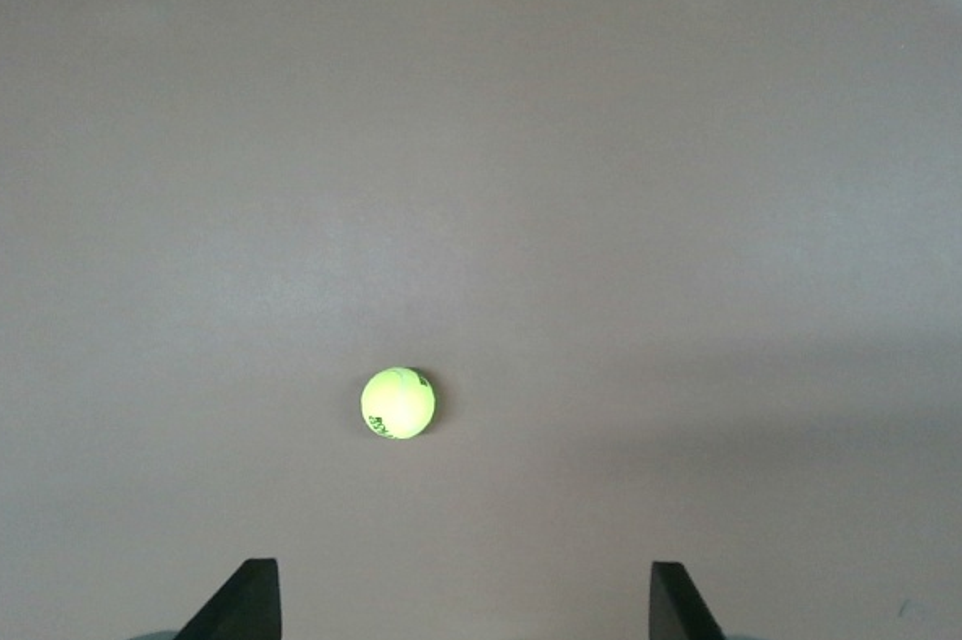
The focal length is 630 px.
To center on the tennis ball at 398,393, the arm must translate left.
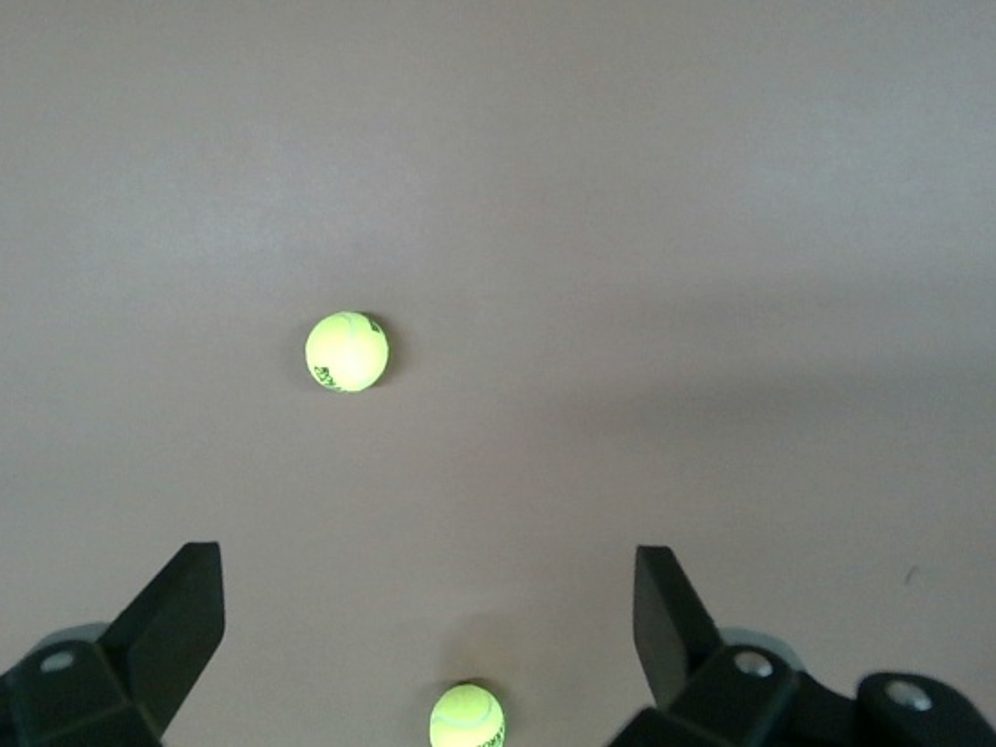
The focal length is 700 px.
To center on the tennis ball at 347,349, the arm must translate left.
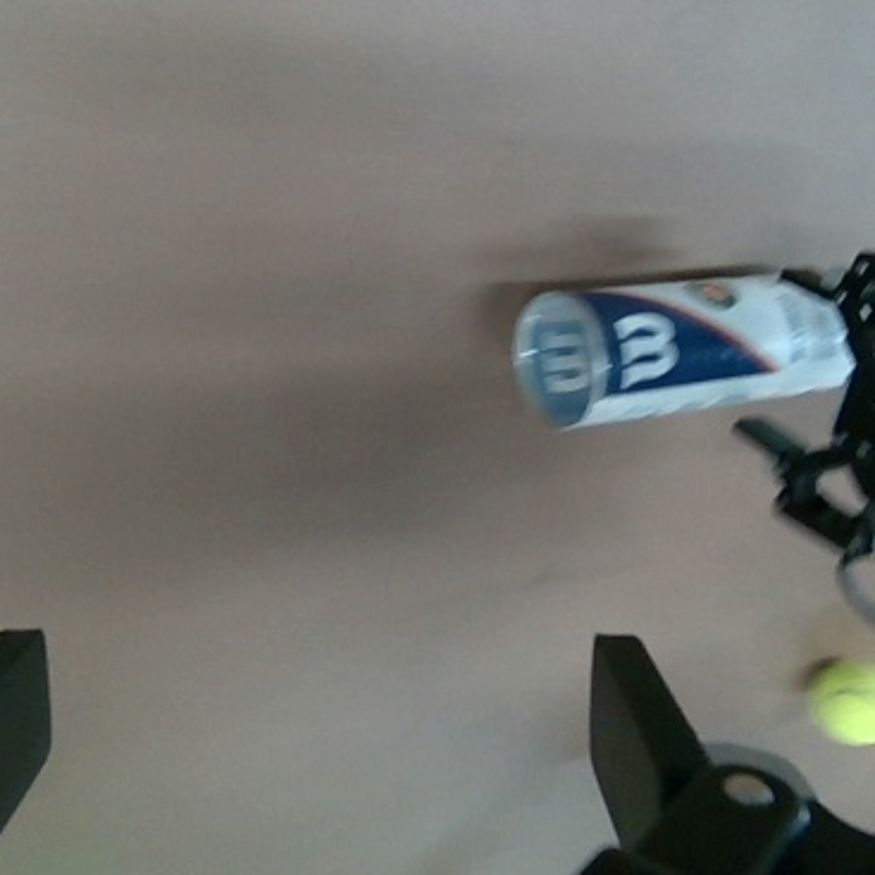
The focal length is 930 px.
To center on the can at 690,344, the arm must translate right.
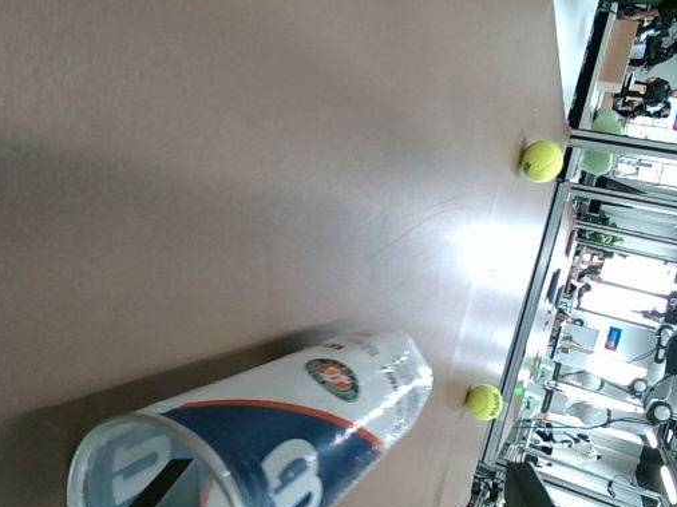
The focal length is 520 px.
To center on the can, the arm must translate left.
